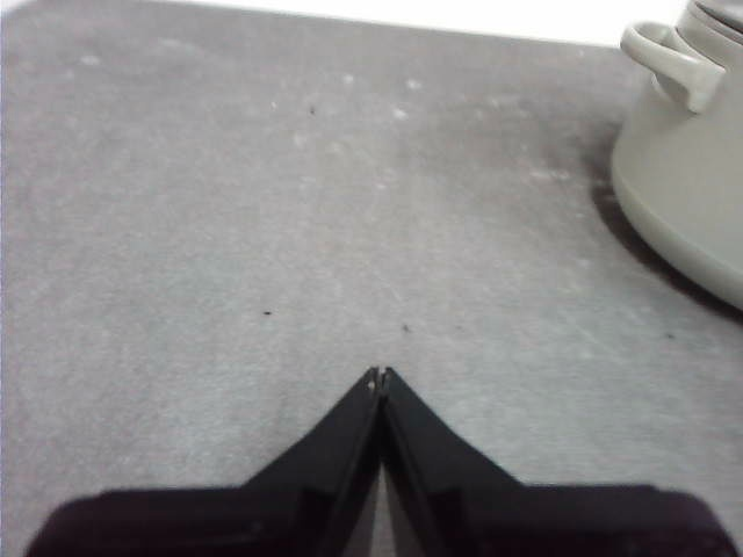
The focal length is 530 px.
is the pot at (684, 174) on the gripper's right side
True or false?
Answer:
True
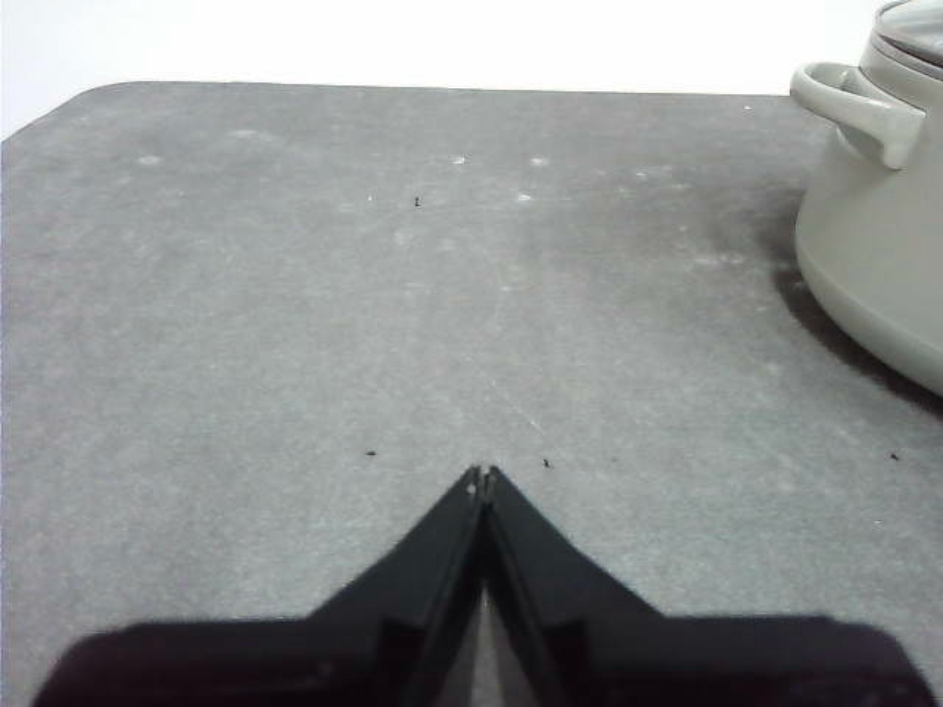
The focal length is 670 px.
is the pot at (877, 221) on the gripper's right side
True or false?
Answer:
True
